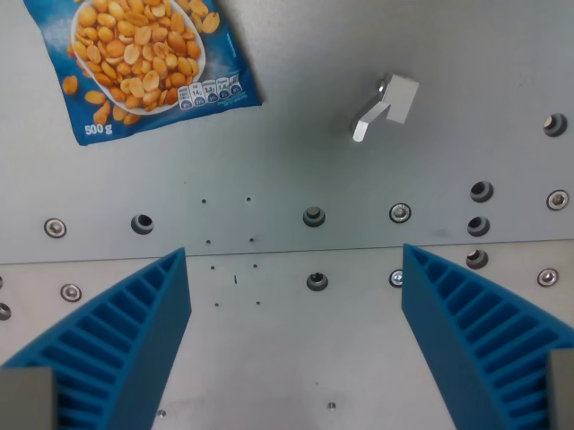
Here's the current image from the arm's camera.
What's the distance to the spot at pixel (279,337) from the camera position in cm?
Looks like 50.6cm.
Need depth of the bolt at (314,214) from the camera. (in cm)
It's roughly 45.3cm from the lens.
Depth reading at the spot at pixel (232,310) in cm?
The camera is 49.3cm from the spot at pixel (232,310).
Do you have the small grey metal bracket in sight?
Yes
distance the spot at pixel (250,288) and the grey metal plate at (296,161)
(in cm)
About 12.4cm.
